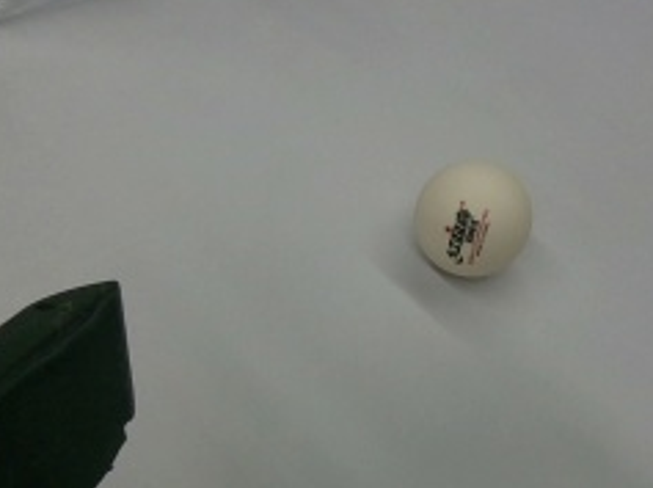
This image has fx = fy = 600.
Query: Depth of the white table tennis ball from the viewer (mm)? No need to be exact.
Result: 186
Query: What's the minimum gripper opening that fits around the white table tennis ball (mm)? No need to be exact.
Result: 37
